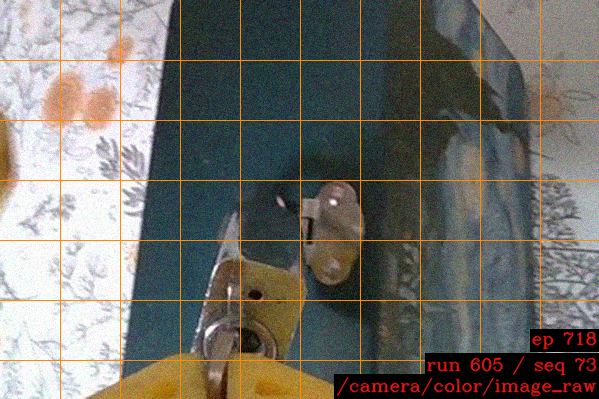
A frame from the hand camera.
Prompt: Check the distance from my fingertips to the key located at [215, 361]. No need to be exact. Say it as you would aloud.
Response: one centimetre

